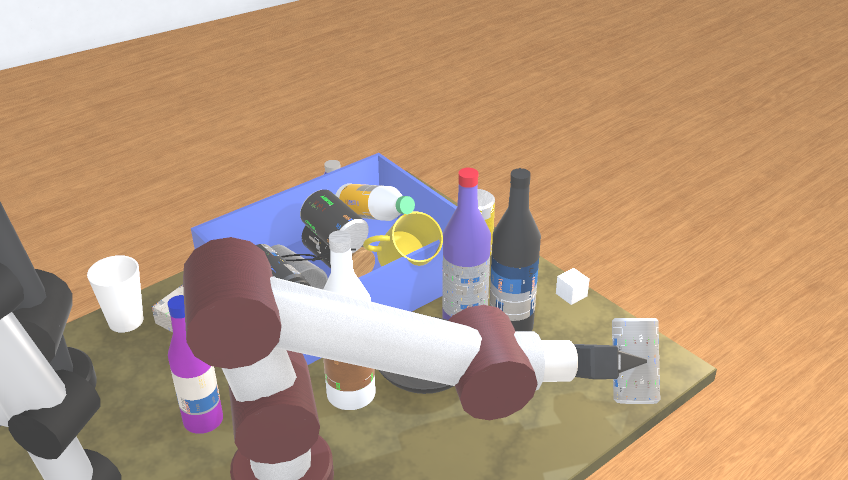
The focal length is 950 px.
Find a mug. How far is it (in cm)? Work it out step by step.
Location: (406, 238)
Endpoints: (379, 262), (437, 224)
Apparent size = √((437 − 379)² + (262 − 224)²) = 69 px
Actual size ≈ 12.2 cm
Depth = focal length × actual size / apparent size = 950 × 12.2 / 69 = 168.0 cm
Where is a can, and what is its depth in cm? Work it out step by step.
Location: (641, 346)
Endpoints: (636, 318), (636, 403)
Apparent size = 403 − 318 = 85 px
Actual size ≈ 12.0 cm
Depth = focal length × actual size / apparent size = 950 × 12.0 / 85 = 134.1 cm
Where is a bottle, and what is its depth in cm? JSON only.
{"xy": [192, 378], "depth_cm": 134.3}
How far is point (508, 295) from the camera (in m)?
1.519
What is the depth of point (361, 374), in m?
1.410
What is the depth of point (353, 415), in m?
1.437
